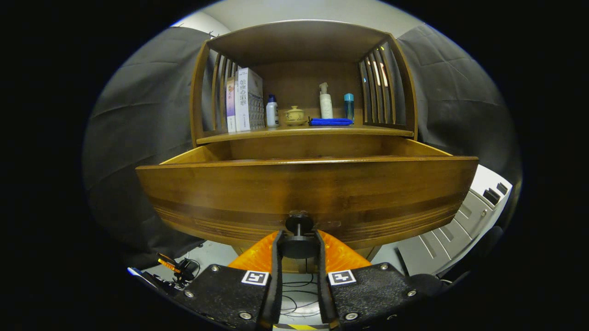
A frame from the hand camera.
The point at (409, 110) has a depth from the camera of 25.4 centimeters.
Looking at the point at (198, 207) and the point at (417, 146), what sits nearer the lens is the point at (198, 207).
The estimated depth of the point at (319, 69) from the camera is 51.0 centimeters.
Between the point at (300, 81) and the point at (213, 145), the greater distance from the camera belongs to the point at (300, 81).
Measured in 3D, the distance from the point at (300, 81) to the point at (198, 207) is 64.0 centimeters.
